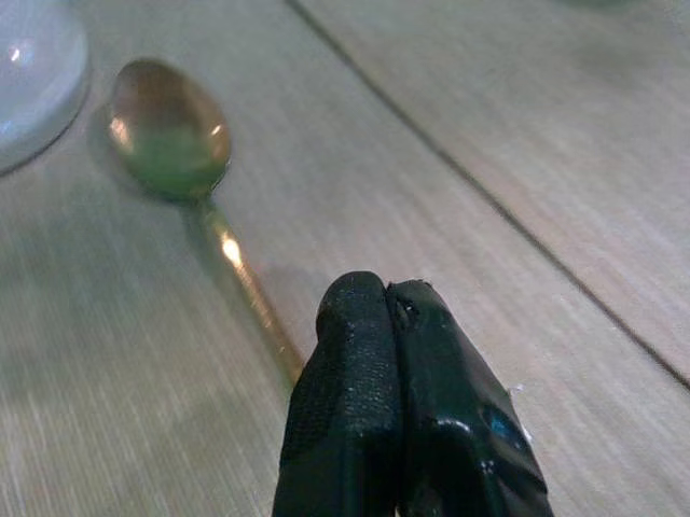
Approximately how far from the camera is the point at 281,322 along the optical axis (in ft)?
0.514

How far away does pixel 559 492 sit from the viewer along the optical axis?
13.9 centimetres

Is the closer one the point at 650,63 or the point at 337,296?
the point at 337,296

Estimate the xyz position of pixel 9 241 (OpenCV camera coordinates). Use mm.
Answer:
(-126, -6, 162)

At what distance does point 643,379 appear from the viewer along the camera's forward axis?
0.514 feet

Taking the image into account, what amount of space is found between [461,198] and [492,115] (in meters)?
0.053

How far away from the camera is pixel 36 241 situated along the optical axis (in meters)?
0.163

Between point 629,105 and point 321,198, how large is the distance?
0.165 metres

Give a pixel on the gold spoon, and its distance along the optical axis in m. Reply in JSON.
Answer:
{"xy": [177, 139], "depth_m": 0.172}

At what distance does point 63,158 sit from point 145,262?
2.35 inches

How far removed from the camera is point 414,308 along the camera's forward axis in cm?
7.6

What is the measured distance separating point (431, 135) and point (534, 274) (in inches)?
3.05

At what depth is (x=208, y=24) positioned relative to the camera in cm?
22.3

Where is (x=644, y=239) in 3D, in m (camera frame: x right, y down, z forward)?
(0.124, -0.008, 0.184)

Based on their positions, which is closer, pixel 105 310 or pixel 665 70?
pixel 105 310

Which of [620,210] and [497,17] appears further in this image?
[497,17]

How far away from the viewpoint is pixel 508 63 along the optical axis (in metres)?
0.228

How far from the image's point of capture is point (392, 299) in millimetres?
83
